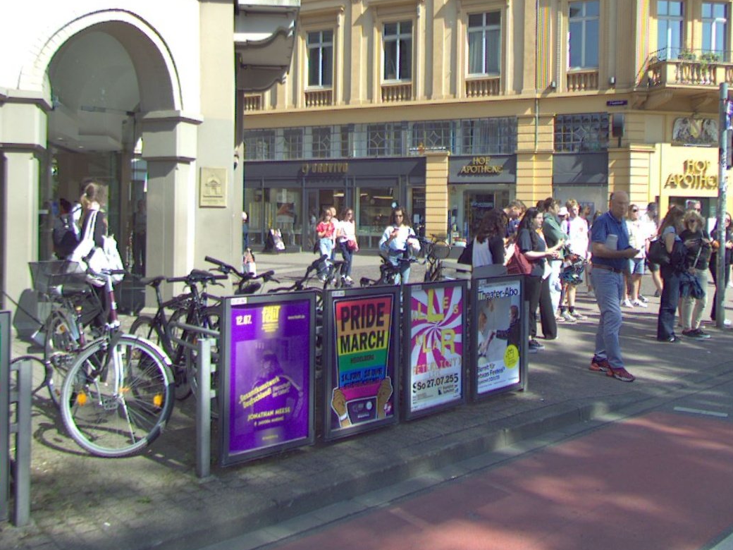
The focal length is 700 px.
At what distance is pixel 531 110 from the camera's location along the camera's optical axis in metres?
24.8

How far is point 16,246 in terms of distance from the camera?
7.83 m

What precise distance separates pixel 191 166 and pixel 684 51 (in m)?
18.8

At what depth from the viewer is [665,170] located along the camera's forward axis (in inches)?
935

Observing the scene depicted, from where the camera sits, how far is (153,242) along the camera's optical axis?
9.39 m

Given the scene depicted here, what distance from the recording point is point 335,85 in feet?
90.3

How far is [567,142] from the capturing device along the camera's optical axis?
26.2 m

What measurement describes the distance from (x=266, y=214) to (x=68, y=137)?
1757 cm

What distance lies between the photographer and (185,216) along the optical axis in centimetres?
935

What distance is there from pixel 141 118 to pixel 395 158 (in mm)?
18251

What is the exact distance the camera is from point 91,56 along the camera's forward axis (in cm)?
1018

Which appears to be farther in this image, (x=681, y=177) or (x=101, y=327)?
(x=681, y=177)

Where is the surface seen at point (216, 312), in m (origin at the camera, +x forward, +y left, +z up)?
(9.78, 2.12, -0.51)

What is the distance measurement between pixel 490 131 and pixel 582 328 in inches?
677

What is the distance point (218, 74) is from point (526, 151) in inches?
673

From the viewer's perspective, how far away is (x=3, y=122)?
299 inches

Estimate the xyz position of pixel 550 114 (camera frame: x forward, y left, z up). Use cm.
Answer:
(2460, -640, 542)

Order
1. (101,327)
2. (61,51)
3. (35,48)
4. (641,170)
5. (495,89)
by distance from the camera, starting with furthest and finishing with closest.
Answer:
(495,89) > (641,170) > (61,51) > (101,327) > (35,48)

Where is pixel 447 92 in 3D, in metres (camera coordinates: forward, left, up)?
(25.84, -3.01, 6.54)

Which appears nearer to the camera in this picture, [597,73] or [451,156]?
[597,73]

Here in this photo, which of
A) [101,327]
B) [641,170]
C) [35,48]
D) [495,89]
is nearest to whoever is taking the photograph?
[35,48]

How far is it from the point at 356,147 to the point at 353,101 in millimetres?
1726

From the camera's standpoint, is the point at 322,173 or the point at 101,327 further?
the point at 322,173
